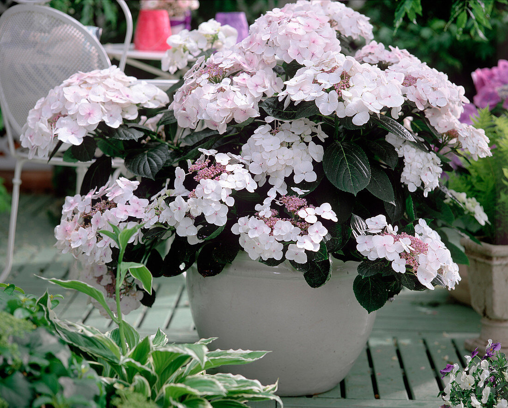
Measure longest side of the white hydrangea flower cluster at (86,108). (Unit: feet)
0.8 ft

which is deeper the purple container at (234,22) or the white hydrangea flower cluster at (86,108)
the purple container

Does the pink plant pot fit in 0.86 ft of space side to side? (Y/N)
Y

